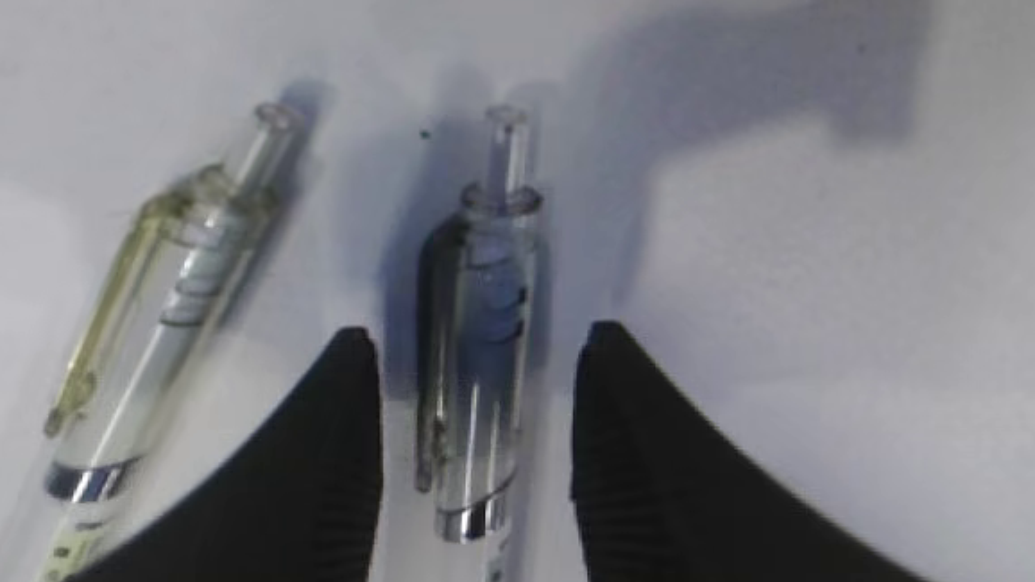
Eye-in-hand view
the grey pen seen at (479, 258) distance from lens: 11.5 centimeters
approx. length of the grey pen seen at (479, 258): 6.3 centimeters
